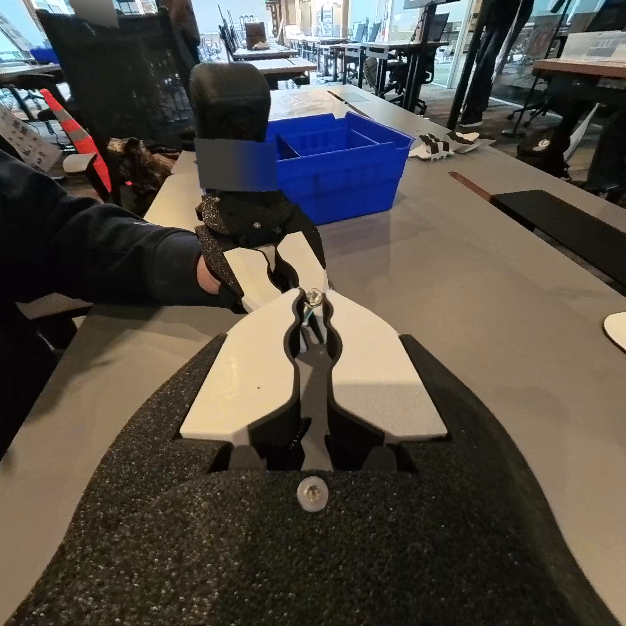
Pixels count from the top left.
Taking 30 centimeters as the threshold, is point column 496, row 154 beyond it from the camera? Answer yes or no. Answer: yes
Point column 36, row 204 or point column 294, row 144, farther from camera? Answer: point column 294, row 144
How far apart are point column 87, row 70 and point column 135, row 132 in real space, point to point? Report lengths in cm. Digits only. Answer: 22.5
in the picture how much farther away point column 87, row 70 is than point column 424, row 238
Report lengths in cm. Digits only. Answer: 64.3
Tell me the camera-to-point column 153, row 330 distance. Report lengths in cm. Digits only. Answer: 27.6
